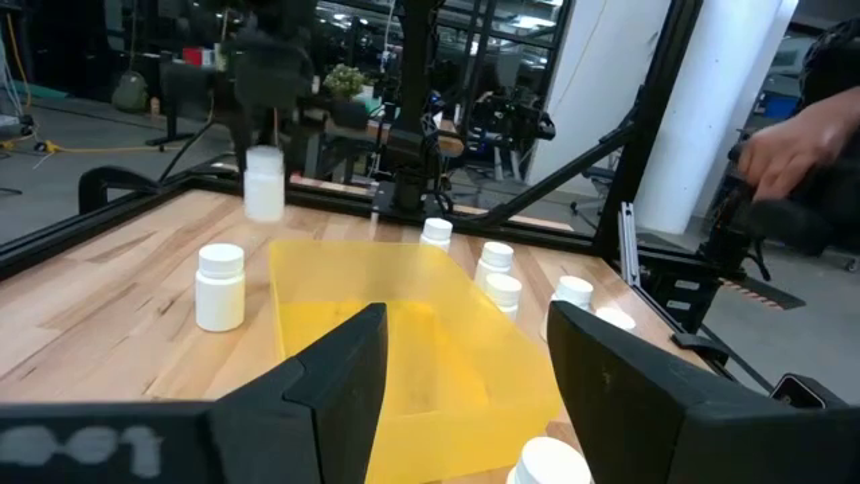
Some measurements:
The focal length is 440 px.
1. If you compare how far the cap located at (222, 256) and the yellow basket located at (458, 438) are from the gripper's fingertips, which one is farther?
the cap
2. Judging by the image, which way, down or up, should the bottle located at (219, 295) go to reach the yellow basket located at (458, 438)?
down
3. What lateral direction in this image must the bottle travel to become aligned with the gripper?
right
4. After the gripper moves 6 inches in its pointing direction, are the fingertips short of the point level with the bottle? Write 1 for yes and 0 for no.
1
